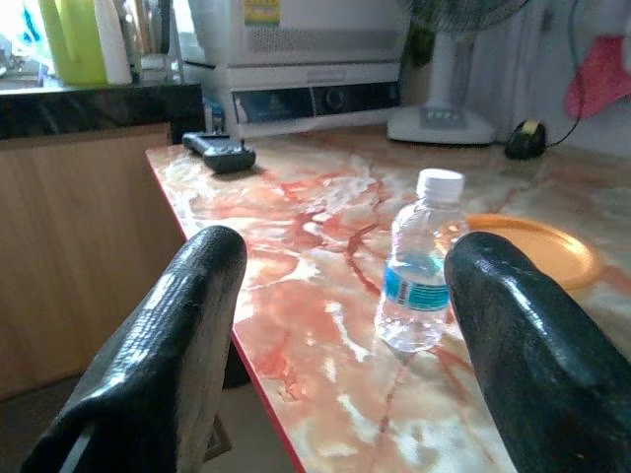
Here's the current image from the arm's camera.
The surface at <291, 307>: how much farther than the surface at <423, 227>, in centimetres? Number only. Answer: 7.2
i need the depth for the surface at <536, 207>
Use centimetres. Number only. Answer: 54.6
Please estimate how far the surface at <291, 307> lies from the surface at <206, 96>. Use centimetres. Number only. Answer: 91.3
Determine whether the surface at <3, 353> is positioned at a distance of less than 240 cm from the camera. Write 1 for yes and 0 for no. Answer: 1
What is the distance between the camera and the surface at <79, 228>, in centimetres? Number only. Answer: 100.9
50 cm: is the surface at <206, 96> farther than that from the camera? Write 1 for yes and 0 for no. Answer: 1
